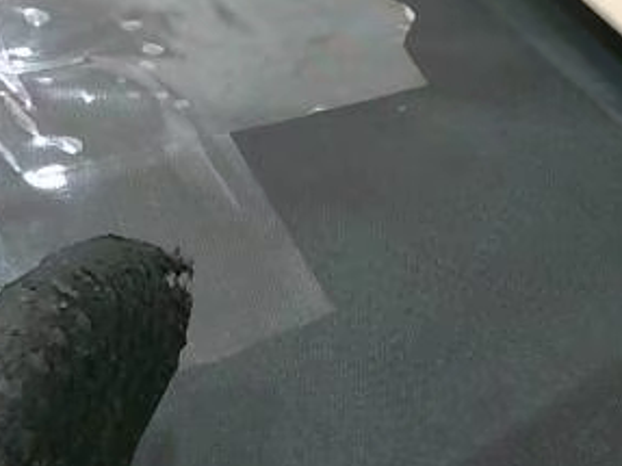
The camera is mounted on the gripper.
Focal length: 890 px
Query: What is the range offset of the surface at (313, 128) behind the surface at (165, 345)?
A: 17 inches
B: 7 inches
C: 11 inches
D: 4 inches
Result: D: 4 inches
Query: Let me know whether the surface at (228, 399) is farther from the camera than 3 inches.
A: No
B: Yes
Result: B: Yes
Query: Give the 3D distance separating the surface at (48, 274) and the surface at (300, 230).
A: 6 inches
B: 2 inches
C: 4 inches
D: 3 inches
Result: C: 4 inches
